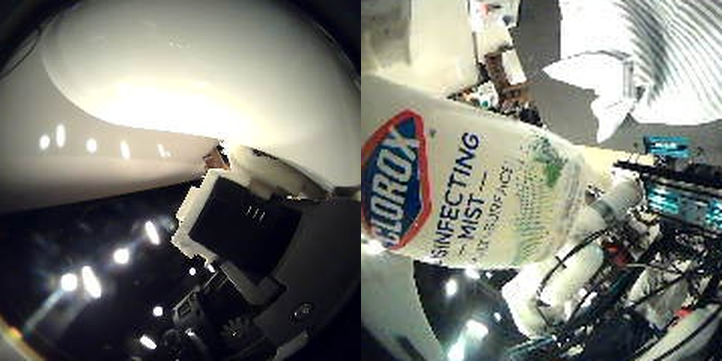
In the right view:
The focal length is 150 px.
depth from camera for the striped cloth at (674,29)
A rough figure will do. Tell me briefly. About 0.07 meters.
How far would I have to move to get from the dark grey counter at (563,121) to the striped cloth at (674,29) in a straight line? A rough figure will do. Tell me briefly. They're about 0.47 meters apart.
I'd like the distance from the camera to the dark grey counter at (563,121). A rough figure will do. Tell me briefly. Around 0.53 meters.
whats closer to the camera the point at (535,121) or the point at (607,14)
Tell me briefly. That's the point at (607,14).
